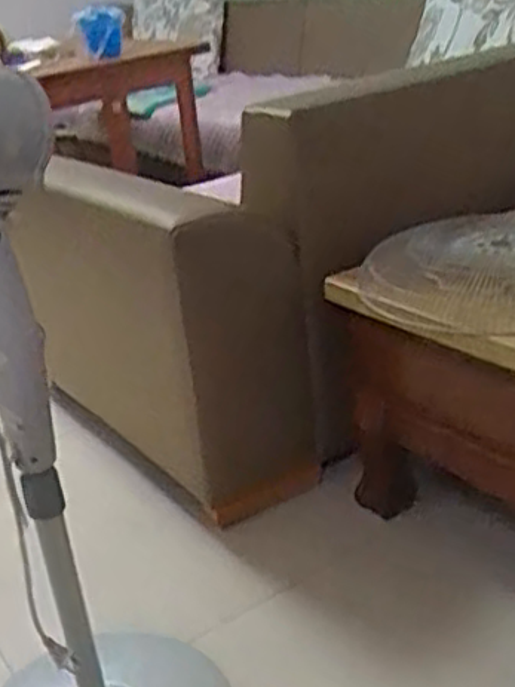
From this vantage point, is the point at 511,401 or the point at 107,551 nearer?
the point at 511,401

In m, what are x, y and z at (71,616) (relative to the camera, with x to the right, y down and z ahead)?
(-0.247, 0.363, 1.130)

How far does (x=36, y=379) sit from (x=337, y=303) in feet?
2.282

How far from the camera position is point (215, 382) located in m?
2.010

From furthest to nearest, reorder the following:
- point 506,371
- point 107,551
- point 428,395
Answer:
1. point 107,551
2. point 428,395
3. point 506,371

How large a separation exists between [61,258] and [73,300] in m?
0.094

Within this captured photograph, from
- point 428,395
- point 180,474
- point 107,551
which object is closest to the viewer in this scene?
point 428,395

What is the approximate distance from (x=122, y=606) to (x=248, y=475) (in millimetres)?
557

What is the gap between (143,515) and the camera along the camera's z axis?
1.767 m

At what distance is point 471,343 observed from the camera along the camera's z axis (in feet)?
4.285

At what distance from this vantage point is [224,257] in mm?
1784

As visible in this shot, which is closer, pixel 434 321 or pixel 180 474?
pixel 434 321

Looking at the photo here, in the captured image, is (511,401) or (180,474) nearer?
(511,401)

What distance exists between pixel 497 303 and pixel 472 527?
1.368ft

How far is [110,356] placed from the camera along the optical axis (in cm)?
184.1

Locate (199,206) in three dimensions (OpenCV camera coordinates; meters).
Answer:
(-0.102, -0.236, 1.543)

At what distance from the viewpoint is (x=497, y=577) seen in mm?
1535

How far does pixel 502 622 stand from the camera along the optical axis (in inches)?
57.83

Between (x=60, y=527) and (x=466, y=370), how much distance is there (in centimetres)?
65.5

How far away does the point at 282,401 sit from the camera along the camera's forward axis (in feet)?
6.104

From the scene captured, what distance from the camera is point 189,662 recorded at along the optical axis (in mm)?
1379

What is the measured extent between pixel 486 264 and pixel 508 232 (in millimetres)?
65

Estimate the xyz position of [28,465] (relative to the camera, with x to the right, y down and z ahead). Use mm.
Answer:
(-265, 141, 994)
